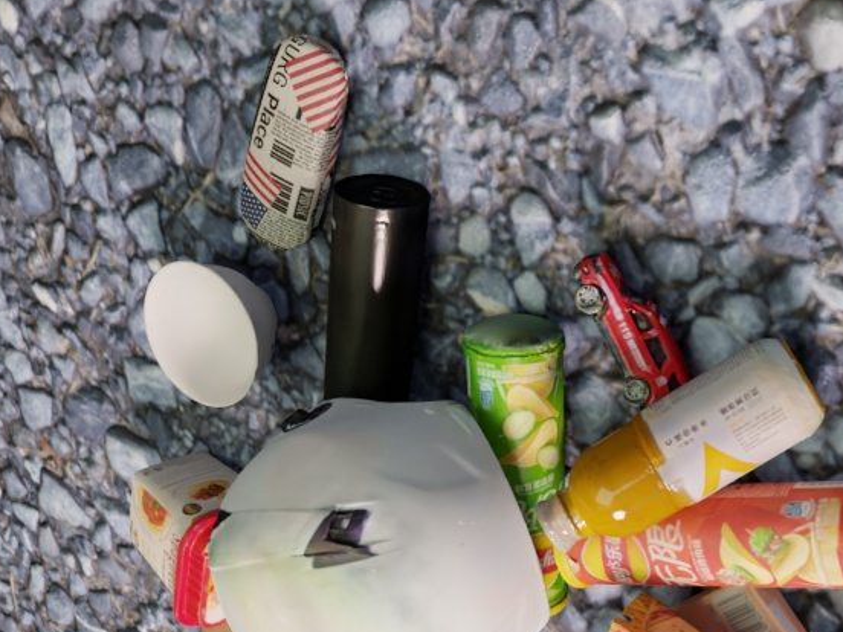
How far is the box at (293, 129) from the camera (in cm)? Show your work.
Edges: (319, 39), (270, 247)
Actual span across the line of sight ≈ 15.5 cm
Apparent span = √((319 − 270)² + (247 − 39)²) = 214 px
Focal length ≈ 1400 px
Depth = focal length × actual span / apparent span = 1400 × 15.5 / 214 = 101.4 cm
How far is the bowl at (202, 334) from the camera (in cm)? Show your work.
Edges: (209, 264), (210, 407)
Actual span across the line of sight ≈ 11.3 cm
Apparent span = √((210 − 209)² + (407 − 264)²) = 143 px
Depth = focal length × actual span / apparent span = 1400 × 11.3 / 143 = 110.6 cm
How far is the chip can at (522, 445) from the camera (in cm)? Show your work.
Edges: (548, 320), (552, 616)
Actual span across the line of sight ≈ 21.1 cm
Apparent span = √((552 − 548)² + (616 − 320)²) = 296 px
Depth = focal length × actual span / apparent span = 1400 × 21.1 / 296 = 99.8 cm
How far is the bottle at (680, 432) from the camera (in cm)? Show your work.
Edges: (543, 530), (806, 373)
Actual span across the line of sight ≈ 19.2 cm
Apparent span = √((806 − 543)² + (530 − 373)²) = 306 px
Depth = focal length × actual span / apparent span = 1400 × 19.2 / 306 = 87.8 cm
